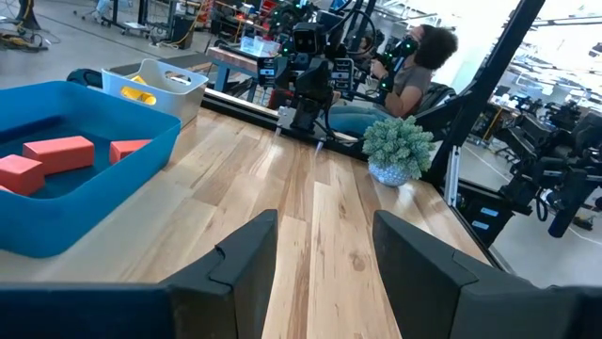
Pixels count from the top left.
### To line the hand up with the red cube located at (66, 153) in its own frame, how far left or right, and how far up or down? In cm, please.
28.8 centimetres left, 4.5 centimetres down

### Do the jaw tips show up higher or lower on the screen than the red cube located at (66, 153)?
lower

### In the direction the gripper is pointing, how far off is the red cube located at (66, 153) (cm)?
24.1 centimetres

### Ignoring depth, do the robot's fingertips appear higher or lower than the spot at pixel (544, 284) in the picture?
higher

